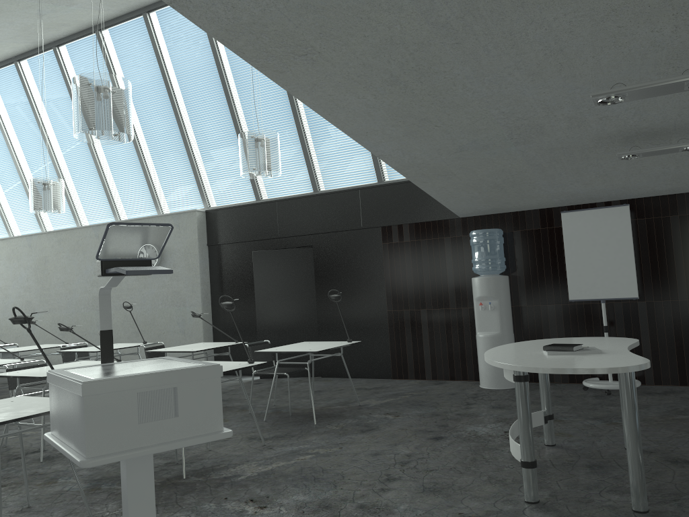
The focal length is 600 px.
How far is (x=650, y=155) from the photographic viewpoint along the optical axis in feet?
15.6

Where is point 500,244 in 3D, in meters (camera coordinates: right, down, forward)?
(1.76, -0.16, 6.71)

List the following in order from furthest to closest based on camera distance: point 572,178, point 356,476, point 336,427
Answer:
point 572,178, point 336,427, point 356,476

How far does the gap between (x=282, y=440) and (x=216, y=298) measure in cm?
457

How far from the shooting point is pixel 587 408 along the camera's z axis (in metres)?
5.36

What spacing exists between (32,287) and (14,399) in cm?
828

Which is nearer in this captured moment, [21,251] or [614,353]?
[614,353]

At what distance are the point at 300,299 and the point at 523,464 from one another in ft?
17.8

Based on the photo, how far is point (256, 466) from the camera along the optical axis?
416cm

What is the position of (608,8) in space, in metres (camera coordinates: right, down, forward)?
(1.39, -1.31, 3.13)

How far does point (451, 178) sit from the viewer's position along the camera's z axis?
229 inches

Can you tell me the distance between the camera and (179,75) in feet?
28.5

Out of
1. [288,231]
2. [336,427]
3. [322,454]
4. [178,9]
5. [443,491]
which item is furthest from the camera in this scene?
[288,231]

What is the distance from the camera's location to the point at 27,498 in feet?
11.7

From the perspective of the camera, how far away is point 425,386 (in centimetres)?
701

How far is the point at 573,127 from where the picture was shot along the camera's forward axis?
460 cm

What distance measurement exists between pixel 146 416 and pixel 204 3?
217 cm

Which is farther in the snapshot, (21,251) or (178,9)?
(21,251)

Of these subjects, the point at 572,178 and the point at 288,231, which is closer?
the point at 572,178

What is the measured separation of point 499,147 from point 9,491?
442 centimetres

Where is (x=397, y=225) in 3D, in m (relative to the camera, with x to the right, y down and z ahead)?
(0.69, -0.42, 7.68)

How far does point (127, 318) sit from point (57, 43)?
14.7 feet

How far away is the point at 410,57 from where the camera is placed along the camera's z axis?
3645 millimetres
